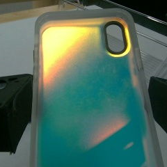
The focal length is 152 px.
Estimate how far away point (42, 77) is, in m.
0.09
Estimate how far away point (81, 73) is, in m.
0.09
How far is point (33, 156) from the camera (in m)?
0.08
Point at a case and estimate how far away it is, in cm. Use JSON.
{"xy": [90, 97], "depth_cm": 8.5}
